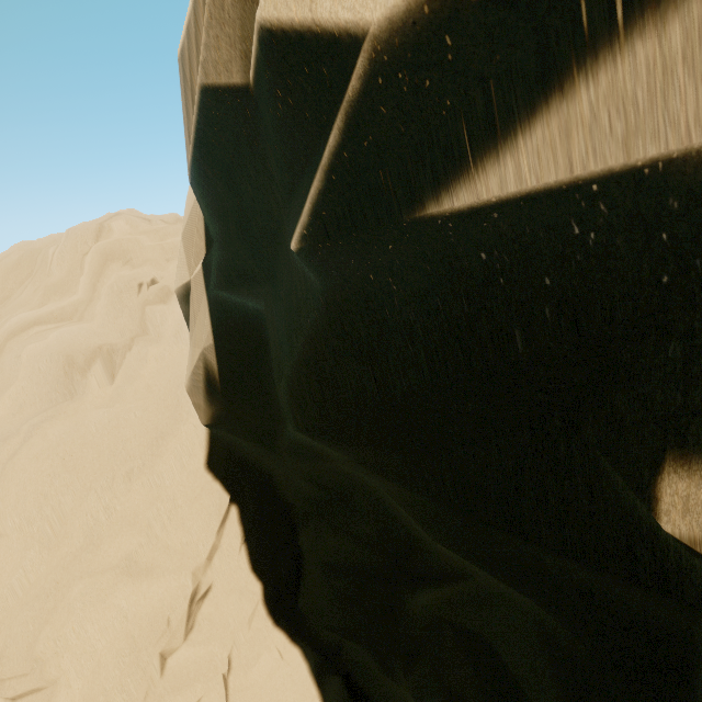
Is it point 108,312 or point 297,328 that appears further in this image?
point 108,312

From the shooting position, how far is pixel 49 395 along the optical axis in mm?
7609

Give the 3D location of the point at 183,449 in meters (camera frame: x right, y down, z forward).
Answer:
(-3.62, 2.12, 7.59)

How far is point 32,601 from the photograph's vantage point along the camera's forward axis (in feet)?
19.9

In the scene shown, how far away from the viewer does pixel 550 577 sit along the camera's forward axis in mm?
1849

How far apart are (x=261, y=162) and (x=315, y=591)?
8029mm

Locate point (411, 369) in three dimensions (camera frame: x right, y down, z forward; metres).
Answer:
(0.25, 0.08, 1.47)

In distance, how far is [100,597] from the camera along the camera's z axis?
20.4 ft

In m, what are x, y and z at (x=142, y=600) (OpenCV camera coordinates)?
(-3.85, 4.60, 6.47)

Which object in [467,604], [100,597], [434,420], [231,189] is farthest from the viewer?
[100,597]

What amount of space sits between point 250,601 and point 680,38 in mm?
10145

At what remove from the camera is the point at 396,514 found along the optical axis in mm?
4277

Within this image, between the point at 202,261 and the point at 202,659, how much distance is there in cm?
774

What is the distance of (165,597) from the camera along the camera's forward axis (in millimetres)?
6637

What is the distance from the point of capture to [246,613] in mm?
7840

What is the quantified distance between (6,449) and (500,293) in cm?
959

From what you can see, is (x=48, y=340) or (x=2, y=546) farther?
(x=48, y=340)

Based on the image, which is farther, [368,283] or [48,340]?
[48,340]

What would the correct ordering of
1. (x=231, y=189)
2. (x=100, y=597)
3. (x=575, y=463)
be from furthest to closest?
(x=100, y=597) → (x=231, y=189) → (x=575, y=463)

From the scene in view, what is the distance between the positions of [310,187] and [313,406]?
51.2 inches

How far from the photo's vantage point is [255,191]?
1984 mm

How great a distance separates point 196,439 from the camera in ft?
25.6

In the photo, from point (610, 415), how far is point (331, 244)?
1.06m
